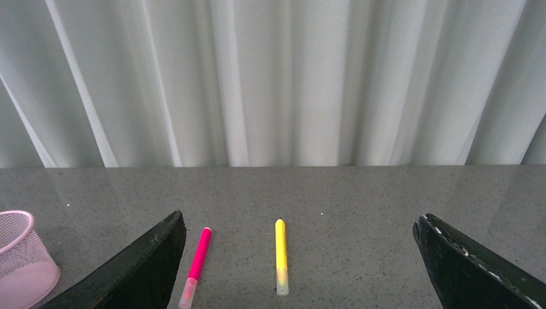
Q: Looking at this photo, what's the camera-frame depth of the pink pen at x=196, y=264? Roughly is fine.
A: 379 mm
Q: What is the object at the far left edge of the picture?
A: It is a pink basket or cup-like container, partly cut off by the edge of the picture.
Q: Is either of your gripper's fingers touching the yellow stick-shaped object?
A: No, neither finger is touching it.
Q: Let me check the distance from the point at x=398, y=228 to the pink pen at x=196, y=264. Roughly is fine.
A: 331 mm
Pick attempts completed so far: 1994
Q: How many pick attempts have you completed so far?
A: I have completed 1994 pick attempts so far.
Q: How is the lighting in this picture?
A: Bright and fairly even
